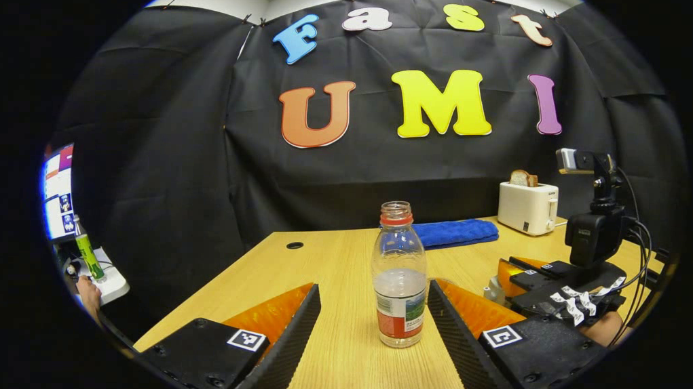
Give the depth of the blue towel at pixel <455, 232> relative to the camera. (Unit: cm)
51 cm.
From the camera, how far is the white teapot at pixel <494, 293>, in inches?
8 in.
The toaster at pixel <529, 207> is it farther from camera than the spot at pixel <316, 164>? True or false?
False.
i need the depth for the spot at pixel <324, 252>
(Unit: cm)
55 cm.
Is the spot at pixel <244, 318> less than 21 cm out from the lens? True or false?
True.
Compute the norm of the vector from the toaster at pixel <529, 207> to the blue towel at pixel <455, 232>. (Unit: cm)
25 cm.
